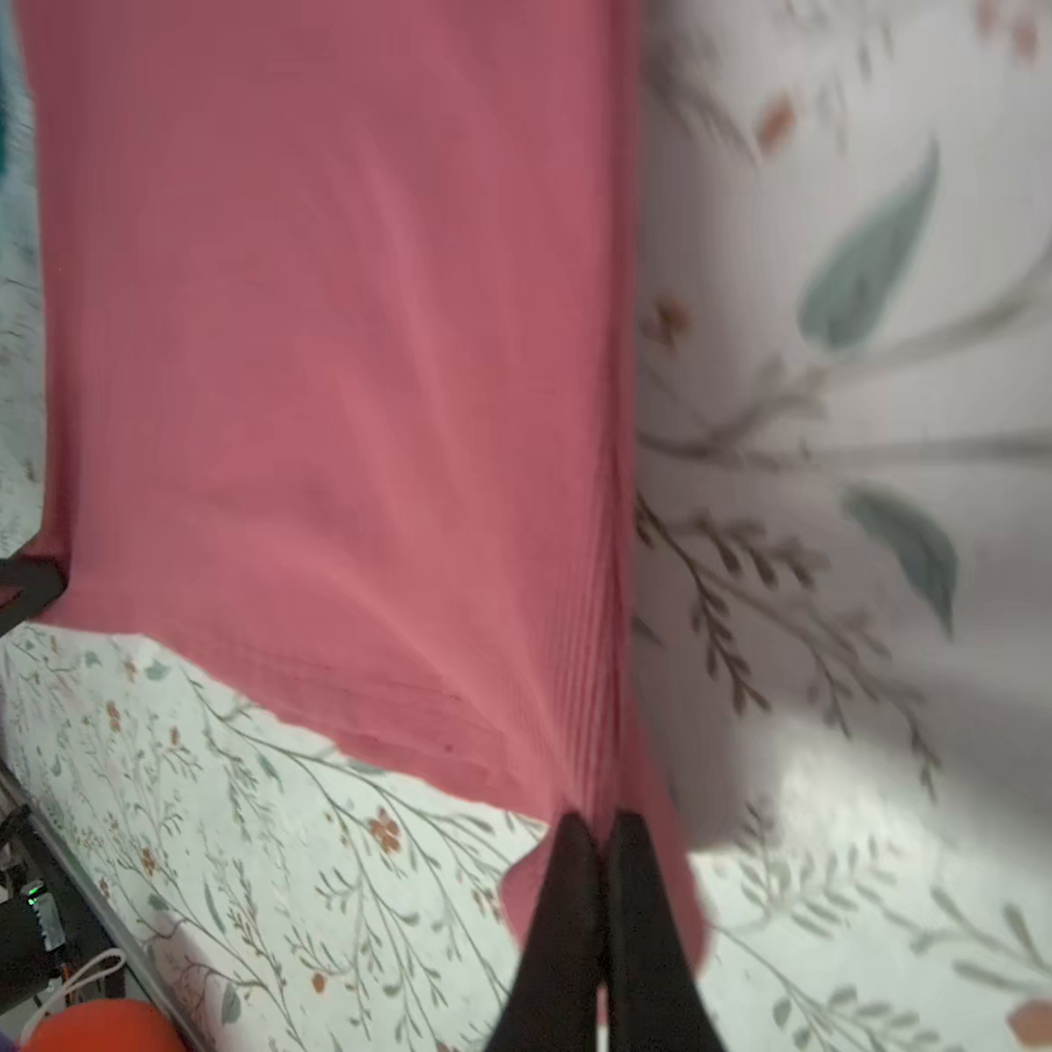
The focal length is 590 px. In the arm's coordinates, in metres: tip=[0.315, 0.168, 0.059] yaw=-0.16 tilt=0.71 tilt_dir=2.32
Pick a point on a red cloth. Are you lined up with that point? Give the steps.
Red cloth: pixel (338, 188)
Where the gripper would land if it went straight down: (705, 747)
Offset right in the picture ~ -0.080 m
Offset up in the picture ~ 0.120 m
Picture right, in the arm's axes = (cos(yaw), sin(yaw)) = (cos(-0.16), sin(-0.16)) = (0.987, -0.159)
Picture up, in the arm's axes = (-sin(yaw), cos(yaw)) = (0.159, 0.987)
Move = offset right * picture right + offset up * picture up = -0.080 * (0.987, -0.159) + 0.120 * (0.159, 0.987) = (-0.060, 0.131) m
New position = tip + move = (0.315, 0.168) + (-0.060, 0.131) = (0.255, 0.299) m
Length of the move = sqrt((-0.060)**2 + 0.131**2) = 0.144 m
Lined up (within 0.02 m)? 0.144 >= 0.02, so no
